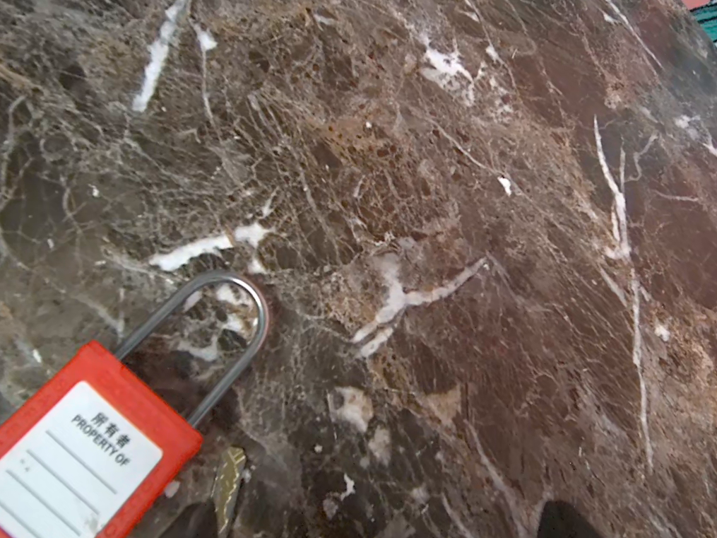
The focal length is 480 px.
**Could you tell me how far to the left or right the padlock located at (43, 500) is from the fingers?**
75 mm to the left or so.

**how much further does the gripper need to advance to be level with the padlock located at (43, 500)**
The padlock located at (43, 500): 13 mm.

